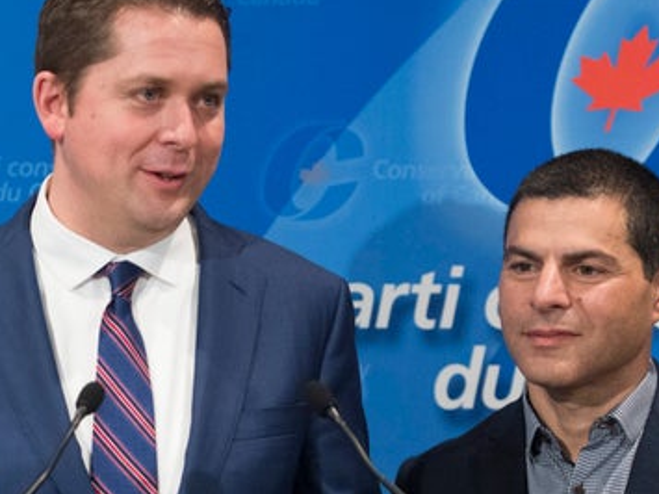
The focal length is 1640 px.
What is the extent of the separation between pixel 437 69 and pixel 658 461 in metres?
1.41

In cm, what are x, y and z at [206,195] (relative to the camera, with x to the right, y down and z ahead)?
(-30, -13, 407)

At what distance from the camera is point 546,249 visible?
122 inches

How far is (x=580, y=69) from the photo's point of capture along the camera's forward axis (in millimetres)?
4138

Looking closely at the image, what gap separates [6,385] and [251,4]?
64.4 inches

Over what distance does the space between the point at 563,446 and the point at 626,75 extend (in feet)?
4.44

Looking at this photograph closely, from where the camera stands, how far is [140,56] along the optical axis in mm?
2798

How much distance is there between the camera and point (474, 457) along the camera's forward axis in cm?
318

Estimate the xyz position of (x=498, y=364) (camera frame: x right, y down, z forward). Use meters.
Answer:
(0.42, 0.30, 4.13)

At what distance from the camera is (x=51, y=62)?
2.92m

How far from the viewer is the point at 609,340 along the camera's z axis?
10.0 feet

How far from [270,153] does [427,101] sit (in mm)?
414

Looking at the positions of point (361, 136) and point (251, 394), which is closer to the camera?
point (251, 394)

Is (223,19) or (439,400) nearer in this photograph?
(223,19)

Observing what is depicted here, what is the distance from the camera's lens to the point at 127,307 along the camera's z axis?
9.39 feet

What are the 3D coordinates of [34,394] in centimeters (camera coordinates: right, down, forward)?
(-49, 25, 270)

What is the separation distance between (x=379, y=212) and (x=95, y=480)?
1.55 m

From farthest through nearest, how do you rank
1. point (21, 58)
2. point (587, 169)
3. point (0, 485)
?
point (21, 58) → point (587, 169) → point (0, 485)

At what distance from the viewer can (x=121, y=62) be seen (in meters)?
2.81

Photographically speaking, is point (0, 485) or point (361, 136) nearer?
point (0, 485)

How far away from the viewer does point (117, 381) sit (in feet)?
9.11

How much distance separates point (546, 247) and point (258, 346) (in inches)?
23.5

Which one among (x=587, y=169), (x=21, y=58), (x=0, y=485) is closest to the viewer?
(x=0, y=485)
